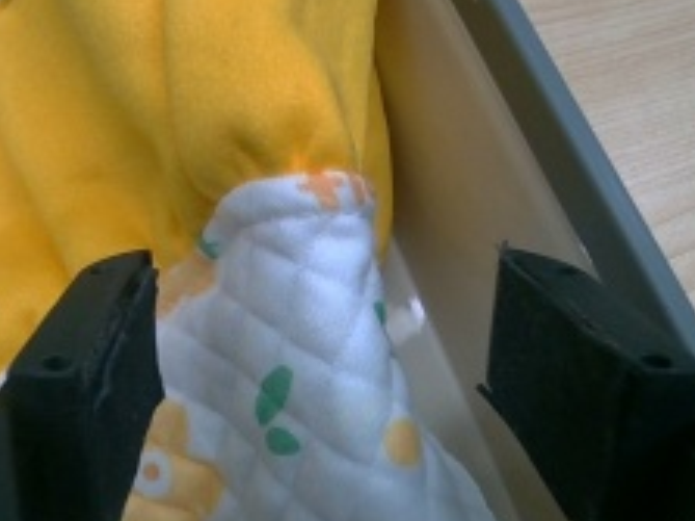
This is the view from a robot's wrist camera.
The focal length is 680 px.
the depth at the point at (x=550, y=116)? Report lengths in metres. About 0.120 metres from the camera.
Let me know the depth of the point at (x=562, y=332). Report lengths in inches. 3.3 inches or so.
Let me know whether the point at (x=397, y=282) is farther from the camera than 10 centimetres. Yes.
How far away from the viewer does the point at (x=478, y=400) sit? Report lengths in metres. About 0.181 metres from the camera.
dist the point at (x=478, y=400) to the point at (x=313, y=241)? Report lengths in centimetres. Approximately 9.8 centimetres.
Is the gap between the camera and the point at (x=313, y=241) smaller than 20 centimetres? Yes.
